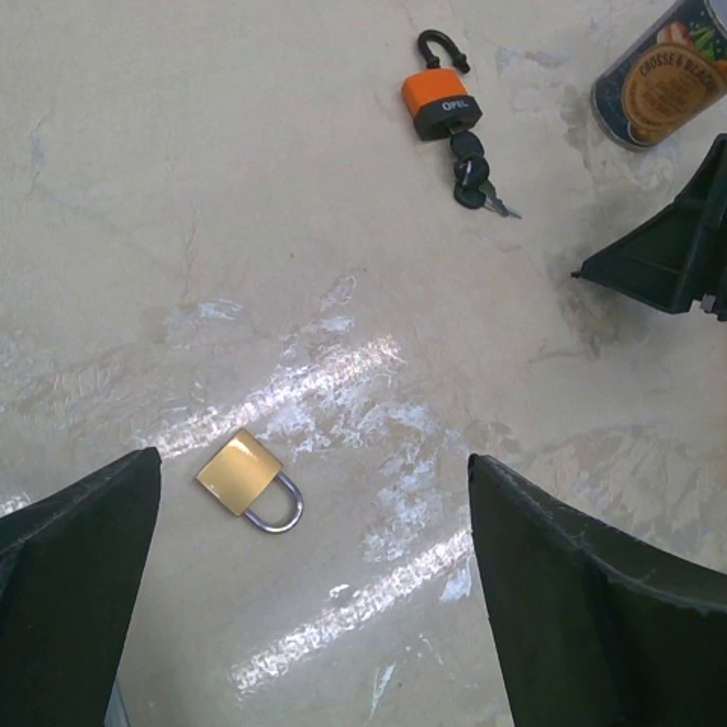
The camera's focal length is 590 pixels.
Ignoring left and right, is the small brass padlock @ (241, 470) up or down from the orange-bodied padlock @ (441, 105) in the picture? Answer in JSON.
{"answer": "down"}

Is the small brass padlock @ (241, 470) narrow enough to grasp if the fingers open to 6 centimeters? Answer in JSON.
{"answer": true}

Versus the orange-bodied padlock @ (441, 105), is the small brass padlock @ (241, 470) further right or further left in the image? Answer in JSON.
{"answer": "left"}

